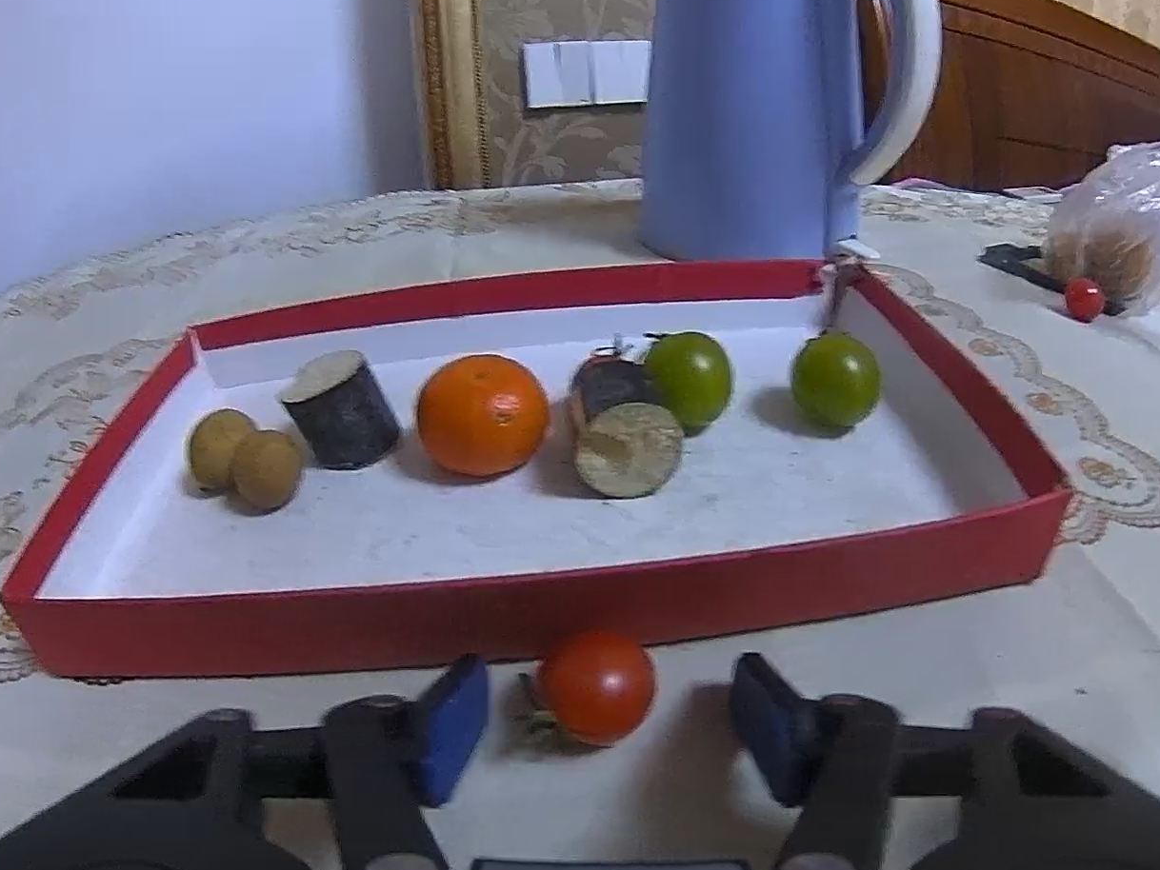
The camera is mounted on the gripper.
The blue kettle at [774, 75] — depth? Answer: 34.5 cm
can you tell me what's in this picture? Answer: a gripper is around a small red tomato on a table, in front of a shallow red and white box holding fruit and vegetable pieces, with a bluish jug behind it.
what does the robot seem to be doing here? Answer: picking up a small tomato
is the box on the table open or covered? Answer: open, with no lid
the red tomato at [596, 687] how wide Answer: 2.6 cm
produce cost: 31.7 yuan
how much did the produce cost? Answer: 31.7 yuan
